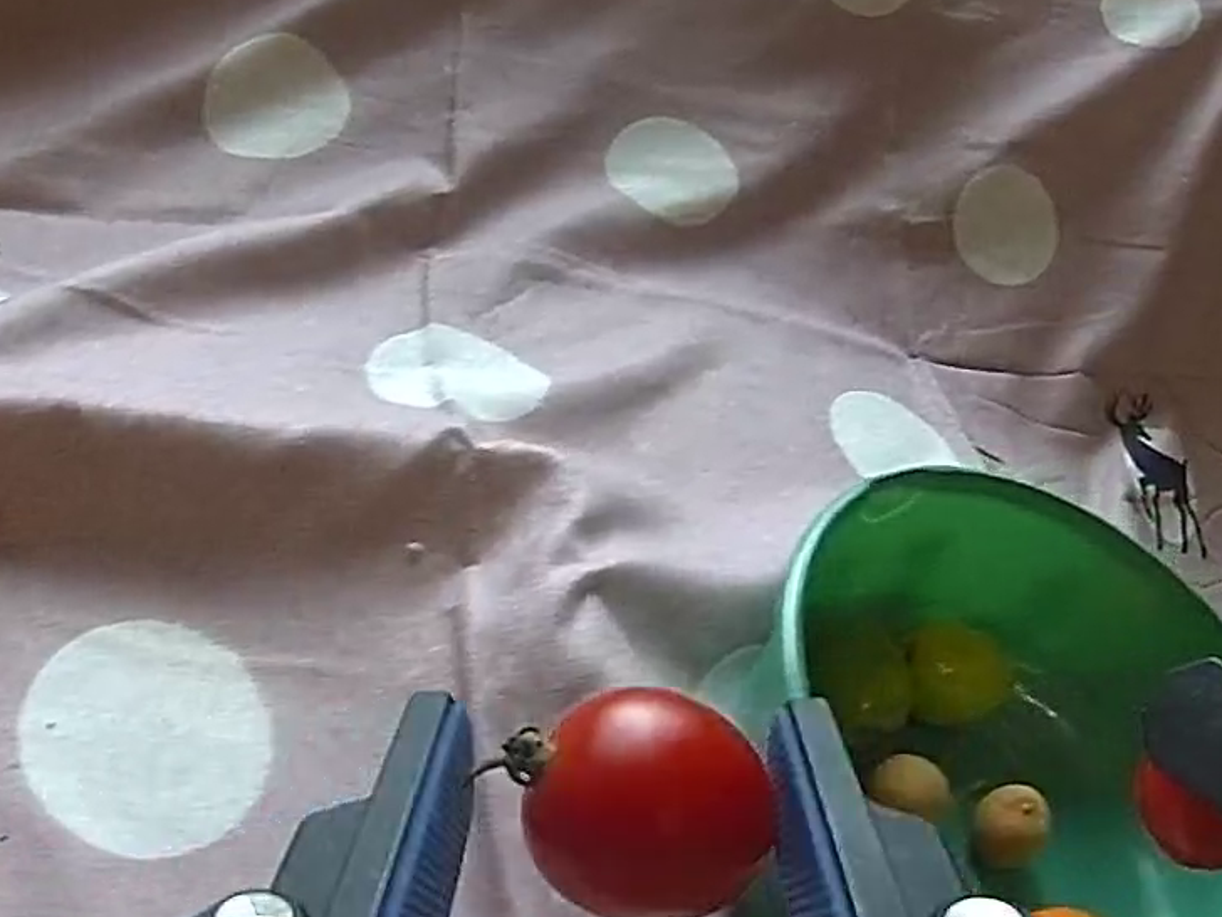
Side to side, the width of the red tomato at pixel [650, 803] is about 2.8 centimeters.
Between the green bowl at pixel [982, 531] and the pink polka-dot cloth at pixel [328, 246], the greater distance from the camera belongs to the pink polka-dot cloth.
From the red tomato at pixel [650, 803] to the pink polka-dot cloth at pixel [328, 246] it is 32.5 centimeters.
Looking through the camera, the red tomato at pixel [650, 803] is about 10.4 centimeters away.
